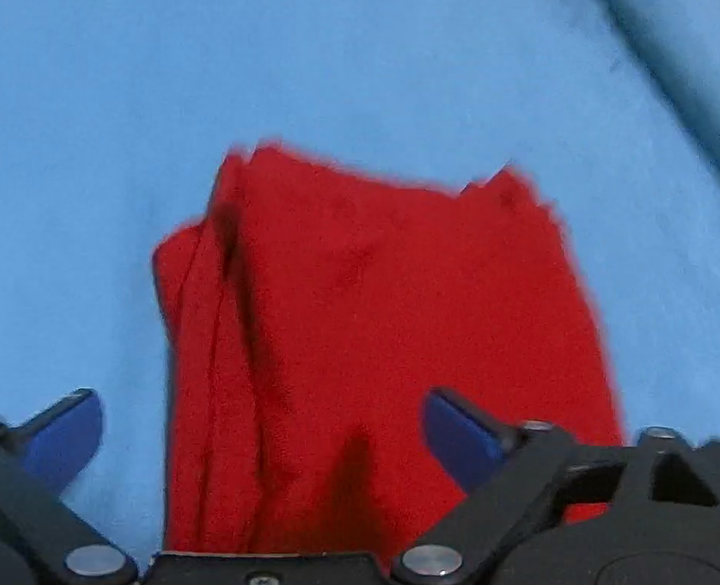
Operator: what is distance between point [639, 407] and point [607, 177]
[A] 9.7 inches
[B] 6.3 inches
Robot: A
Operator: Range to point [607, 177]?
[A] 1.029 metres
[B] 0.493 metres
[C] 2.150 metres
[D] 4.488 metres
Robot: B
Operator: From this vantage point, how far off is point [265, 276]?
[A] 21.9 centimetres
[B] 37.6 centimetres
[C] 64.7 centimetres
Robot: A
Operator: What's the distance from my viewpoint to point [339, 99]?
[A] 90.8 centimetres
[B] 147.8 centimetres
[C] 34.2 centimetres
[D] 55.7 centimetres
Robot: C
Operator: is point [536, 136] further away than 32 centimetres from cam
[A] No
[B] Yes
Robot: B
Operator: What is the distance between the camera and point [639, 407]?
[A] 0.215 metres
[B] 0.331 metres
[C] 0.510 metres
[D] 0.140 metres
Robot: B
